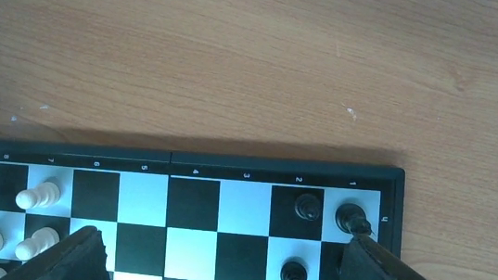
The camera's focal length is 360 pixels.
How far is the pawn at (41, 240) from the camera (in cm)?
20.8
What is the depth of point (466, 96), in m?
0.226
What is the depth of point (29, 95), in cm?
25.6
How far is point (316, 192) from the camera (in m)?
0.219
